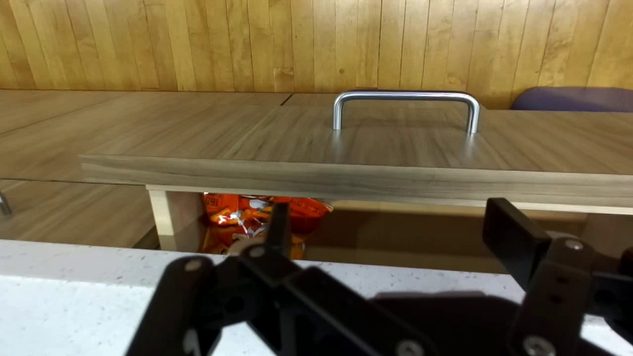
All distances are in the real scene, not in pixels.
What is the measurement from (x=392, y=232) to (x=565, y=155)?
156 millimetres

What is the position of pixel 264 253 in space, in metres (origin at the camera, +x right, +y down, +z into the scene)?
(-0.017, 0.024, 0.116)

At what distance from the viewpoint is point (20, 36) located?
108.0cm

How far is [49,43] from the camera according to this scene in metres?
1.077

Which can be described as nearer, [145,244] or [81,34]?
[145,244]

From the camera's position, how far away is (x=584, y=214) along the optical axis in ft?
1.027

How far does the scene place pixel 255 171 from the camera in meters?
0.235

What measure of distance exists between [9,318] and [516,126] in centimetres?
39.8

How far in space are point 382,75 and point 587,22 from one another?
0.495m

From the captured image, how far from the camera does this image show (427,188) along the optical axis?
0.744 feet

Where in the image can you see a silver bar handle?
(405, 96)

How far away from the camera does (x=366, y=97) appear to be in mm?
282

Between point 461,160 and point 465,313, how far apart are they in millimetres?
159

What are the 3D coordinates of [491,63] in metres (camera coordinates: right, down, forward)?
(0.443, -0.295, 0.932)

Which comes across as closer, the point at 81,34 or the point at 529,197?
the point at 529,197

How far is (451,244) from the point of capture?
336mm

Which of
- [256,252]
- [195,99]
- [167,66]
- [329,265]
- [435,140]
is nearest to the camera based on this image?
[256,252]

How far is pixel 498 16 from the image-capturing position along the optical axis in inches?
35.08
